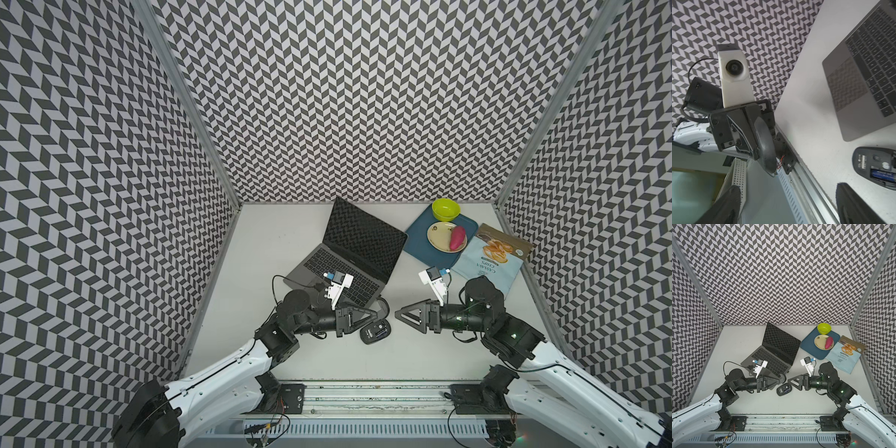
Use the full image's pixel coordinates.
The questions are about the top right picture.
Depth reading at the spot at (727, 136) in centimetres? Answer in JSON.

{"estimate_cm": 19.1}

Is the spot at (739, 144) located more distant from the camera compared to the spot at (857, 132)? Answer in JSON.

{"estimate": false}

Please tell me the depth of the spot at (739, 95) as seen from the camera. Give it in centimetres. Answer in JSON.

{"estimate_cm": 19.1}

